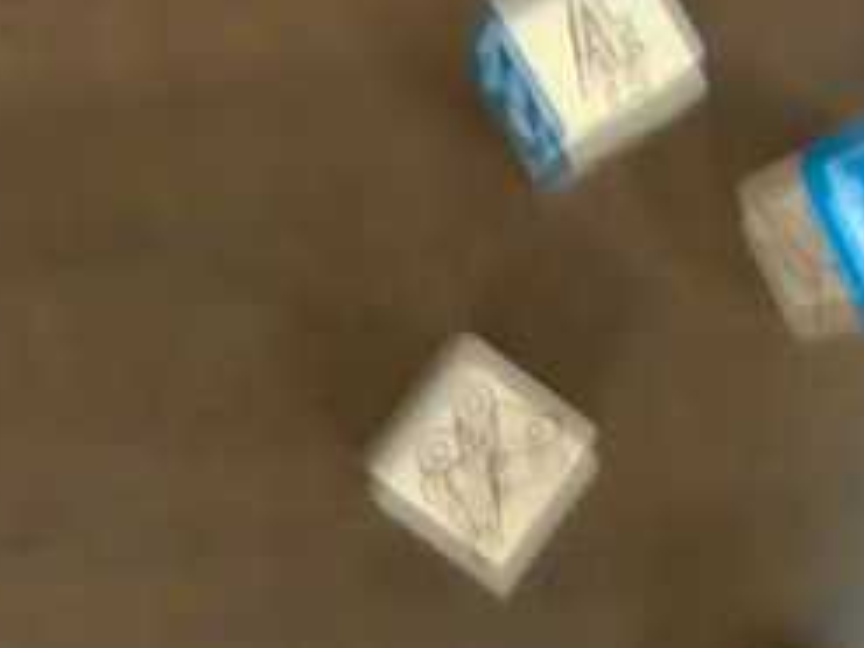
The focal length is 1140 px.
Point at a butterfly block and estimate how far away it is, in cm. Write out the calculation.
Pixel: (582, 43)
Edges: (490, 108), (675, 0)
Size in the image = sqrt((675 - 490)^2 + (108 - 0)^2) = 214 px
Actual size ≈ 4.1 cm
Depth = focal length * actual size / size in the image = 1140 * 4.1 / 214 = 21.8 cm
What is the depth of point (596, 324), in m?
0.237
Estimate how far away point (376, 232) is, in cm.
23.3
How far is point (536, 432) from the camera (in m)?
0.204
